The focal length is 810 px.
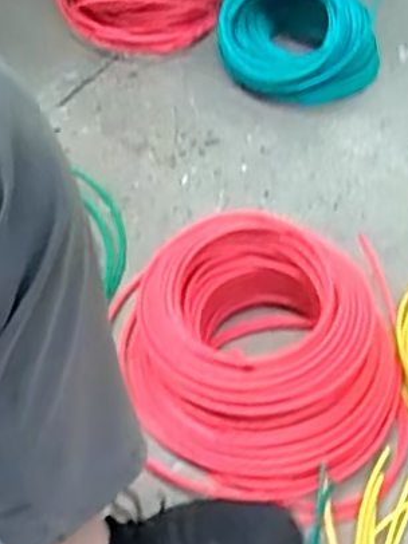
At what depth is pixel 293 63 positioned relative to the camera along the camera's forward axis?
1.055 meters

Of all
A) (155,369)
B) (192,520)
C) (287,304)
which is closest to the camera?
(192,520)

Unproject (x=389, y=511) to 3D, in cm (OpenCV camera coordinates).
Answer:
(17.3, 22.3, 75.5)

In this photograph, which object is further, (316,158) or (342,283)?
(316,158)

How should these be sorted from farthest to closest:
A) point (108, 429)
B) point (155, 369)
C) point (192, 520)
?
point (155, 369) → point (192, 520) → point (108, 429)

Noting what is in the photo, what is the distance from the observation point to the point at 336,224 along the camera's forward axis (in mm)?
980

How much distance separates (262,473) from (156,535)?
0.393ft

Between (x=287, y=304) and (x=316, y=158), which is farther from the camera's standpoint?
(x=316, y=158)

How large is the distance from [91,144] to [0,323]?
0.663m

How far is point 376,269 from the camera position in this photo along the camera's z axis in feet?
2.969

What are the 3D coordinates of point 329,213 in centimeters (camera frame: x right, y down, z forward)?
(15.2, -7.1, 97.9)

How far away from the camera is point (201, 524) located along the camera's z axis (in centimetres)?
70.1

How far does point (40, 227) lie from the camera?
0.376m

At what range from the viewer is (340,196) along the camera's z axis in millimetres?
1007

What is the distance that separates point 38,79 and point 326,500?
0.674 m

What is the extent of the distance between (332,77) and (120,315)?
1.439 ft

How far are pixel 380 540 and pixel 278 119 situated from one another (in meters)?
0.557

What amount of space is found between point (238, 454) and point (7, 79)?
48.5cm

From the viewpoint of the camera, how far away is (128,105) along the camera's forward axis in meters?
1.069

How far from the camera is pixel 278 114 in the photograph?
107.6 centimetres

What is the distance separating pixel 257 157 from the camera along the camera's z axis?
3.365ft

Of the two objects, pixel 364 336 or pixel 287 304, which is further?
pixel 287 304

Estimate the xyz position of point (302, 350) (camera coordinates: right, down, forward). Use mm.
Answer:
(88, 70, 723)
